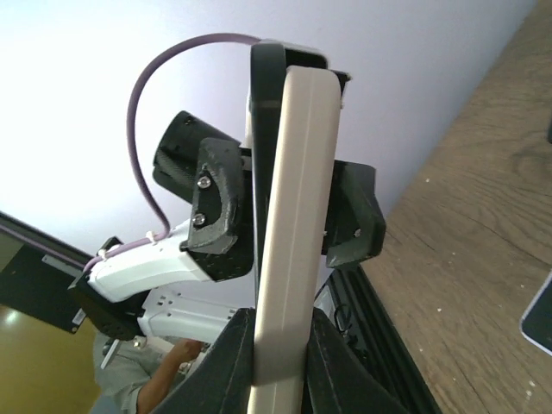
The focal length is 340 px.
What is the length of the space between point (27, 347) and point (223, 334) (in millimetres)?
3845

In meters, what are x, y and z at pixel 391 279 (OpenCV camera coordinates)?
(0.192, 0.120, 0.552)

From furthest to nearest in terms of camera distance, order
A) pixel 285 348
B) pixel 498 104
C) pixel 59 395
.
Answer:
pixel 59 395 > pixel 498 104 > pixel 285 348

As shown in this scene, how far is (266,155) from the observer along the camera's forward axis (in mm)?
96

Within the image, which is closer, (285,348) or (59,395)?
(285,348)

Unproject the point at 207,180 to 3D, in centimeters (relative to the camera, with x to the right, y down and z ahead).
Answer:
(-3.9, -1.5, 19.5)

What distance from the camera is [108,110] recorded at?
679mm

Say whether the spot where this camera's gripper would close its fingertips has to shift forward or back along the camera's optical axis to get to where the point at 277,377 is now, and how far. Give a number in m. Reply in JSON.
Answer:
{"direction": "back", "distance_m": 0.024}

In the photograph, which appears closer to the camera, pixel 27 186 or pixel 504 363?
pixel 504 363

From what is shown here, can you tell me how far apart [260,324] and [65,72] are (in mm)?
767

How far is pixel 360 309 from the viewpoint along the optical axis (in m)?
0.59

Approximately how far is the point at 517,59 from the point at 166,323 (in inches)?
26.56

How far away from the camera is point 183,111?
0.29 m

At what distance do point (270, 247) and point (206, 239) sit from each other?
0.12 metres

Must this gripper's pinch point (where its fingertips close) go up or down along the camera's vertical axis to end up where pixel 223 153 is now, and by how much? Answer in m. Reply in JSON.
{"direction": "up", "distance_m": 0.063}

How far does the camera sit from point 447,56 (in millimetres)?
653

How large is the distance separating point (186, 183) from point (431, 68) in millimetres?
590

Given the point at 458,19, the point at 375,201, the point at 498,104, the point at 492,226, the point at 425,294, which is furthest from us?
the point at 458,19

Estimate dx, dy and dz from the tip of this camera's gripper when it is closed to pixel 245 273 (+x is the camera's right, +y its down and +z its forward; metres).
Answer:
(-0.031, 0.034, 0.249)

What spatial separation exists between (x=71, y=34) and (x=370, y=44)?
22.51 inches

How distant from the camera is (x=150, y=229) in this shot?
0.76m

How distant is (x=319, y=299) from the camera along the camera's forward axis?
777 mm

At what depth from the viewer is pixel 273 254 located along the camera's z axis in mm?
70

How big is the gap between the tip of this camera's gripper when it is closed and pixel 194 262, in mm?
274

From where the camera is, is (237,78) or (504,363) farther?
(237,78)

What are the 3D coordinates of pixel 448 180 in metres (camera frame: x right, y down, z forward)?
(0.283, -0.043, 0.542)

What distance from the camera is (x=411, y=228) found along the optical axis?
0.57 m
